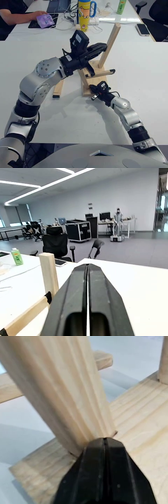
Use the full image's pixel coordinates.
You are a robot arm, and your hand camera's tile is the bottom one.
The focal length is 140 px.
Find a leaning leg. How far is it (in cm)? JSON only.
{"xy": [53, 380], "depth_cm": 6.8}
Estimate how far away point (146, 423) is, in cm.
12.7
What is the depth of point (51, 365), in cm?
6.6
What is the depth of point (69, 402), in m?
0.077
